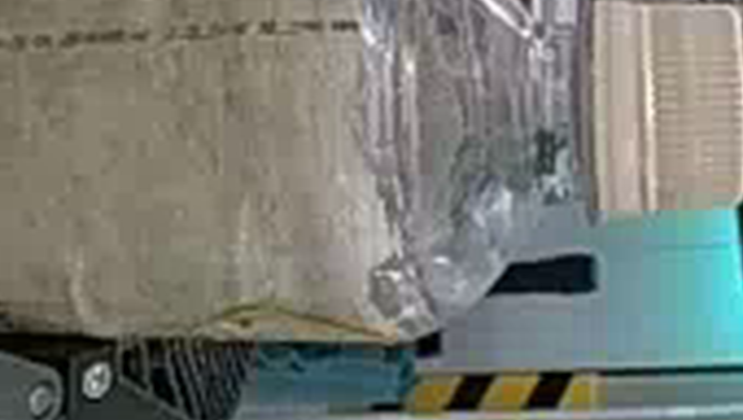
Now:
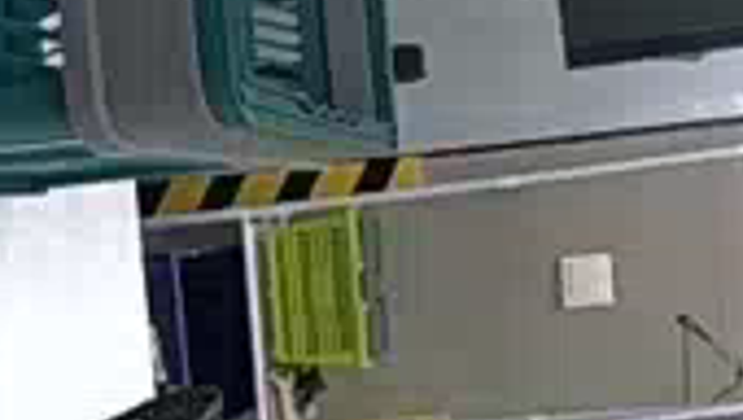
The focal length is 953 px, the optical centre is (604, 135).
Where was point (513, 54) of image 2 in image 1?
[691, 272]
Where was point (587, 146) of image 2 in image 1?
out of view
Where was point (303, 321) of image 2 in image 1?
out of view
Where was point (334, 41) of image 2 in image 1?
hidden
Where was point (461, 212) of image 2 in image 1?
out of view
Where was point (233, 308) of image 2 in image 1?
out of view
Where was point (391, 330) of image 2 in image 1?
out of view
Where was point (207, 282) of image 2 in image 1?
out of view
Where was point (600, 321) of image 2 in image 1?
out of view
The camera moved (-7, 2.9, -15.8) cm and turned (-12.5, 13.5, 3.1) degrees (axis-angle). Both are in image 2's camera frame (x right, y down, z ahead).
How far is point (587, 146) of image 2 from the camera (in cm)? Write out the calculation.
In image 1: out of view, so can't triangulate
Depth: about 240.6 cm
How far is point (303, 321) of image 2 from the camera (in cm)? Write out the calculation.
In image 1: out of view, so can't triangulate
Depth: about 202.6 cm
